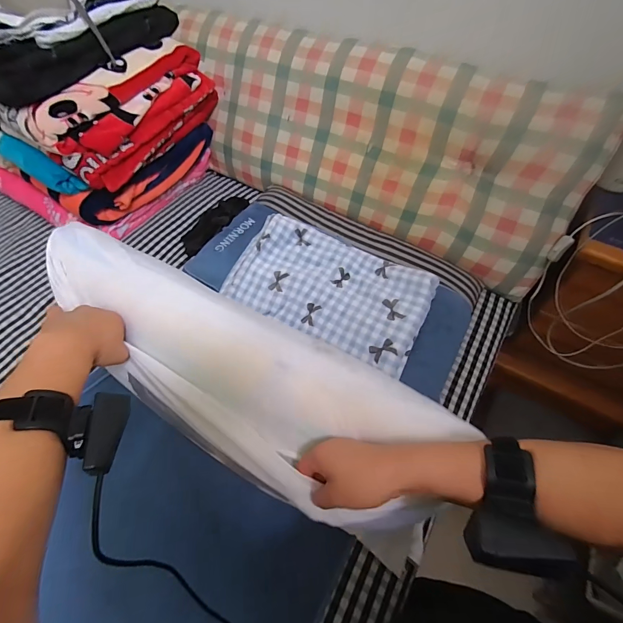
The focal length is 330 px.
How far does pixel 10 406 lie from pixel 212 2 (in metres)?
1.243

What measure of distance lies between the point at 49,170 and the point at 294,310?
700 mm

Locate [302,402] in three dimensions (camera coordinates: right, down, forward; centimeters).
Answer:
(-1.1, 10.7, 39.1)

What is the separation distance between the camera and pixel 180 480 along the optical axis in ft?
2.035

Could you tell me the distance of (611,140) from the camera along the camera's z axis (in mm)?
662

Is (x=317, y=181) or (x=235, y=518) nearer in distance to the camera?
(x=235, y=518)

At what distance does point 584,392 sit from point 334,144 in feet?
3.375

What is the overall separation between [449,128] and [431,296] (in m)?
0.402

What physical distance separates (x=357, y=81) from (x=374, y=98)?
0.061 metres

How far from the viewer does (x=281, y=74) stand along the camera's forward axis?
901mm

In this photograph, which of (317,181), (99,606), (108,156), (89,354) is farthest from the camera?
(317,181)

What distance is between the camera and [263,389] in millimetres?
396

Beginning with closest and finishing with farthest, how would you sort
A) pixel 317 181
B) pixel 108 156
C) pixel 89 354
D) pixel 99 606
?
pixel 89 354, pixel 99 606, pixel 108 156, pixel 317 181

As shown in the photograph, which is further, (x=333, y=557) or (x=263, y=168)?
(x=263, y=168)

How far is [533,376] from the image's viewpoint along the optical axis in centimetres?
100.5

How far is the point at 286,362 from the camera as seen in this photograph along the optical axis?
39.8 cm

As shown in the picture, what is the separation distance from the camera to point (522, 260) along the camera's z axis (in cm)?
80.2

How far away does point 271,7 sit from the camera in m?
1.016

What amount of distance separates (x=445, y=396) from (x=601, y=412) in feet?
2.152

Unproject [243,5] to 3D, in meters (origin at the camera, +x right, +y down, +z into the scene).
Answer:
(-0.208, -0.943, 1.012)

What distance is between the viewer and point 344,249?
0.800m

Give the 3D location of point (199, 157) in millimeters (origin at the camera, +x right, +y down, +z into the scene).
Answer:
(-372, -509, 1094)
